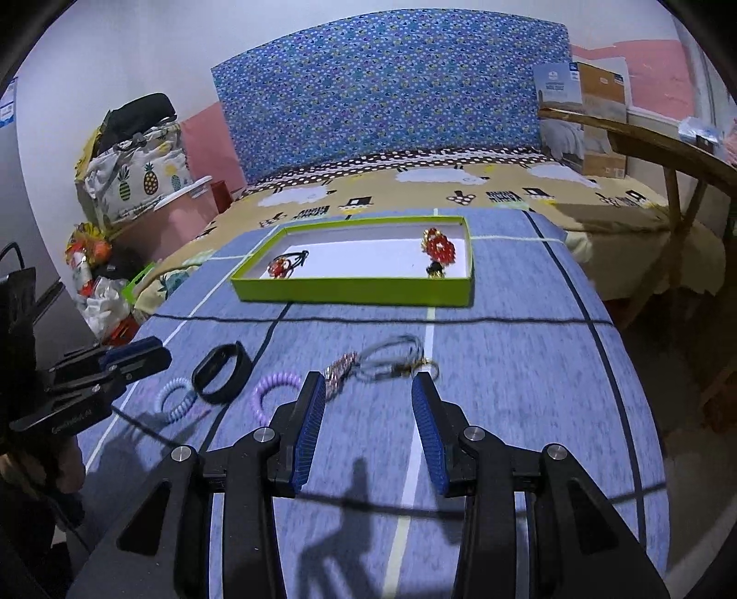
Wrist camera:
Prompt: I need to know: is the spot at (424, 156) over 300cm from the camera?
A. Yes B. No
Response: B. No

Prompt: what depth is the spot at (299, 157) at
A. 265.8cm B. 135.2cm C. 1027.1cm D. 522.5cm
Response: B. 135.2cm

Prompt: What is the distance between the camera and the spot at (255, 108)?
A. 28.2cm B. 117.4cm C. 13.8cm D. 57.5cm
Response: B. 117.4cm

Prompt: Estimate how far from the lens the spot at (465, 386) is.
A. 19.0cm B. 9.7cm
Response: A. 19.0cm

Prompt: Is the spot at (480, 325) further back in the scene than the spot at (430, 486)?
A. No B. Yes
Response: B. Yes

